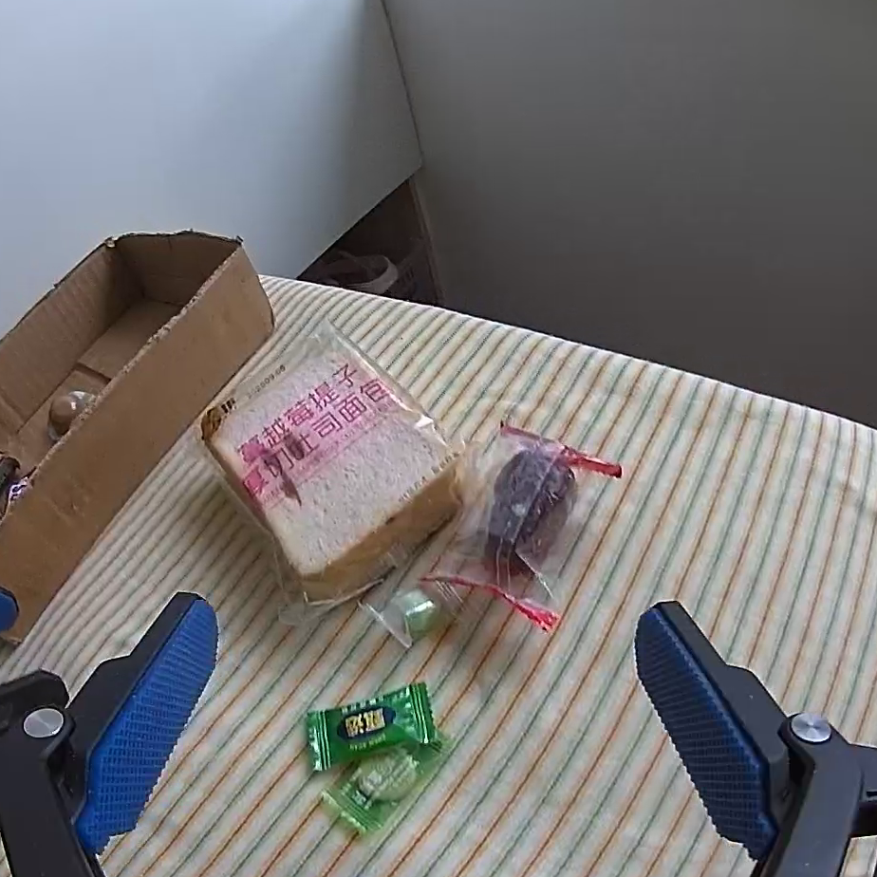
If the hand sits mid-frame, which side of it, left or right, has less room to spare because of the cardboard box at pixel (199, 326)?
left
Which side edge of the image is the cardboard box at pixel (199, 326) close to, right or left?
left
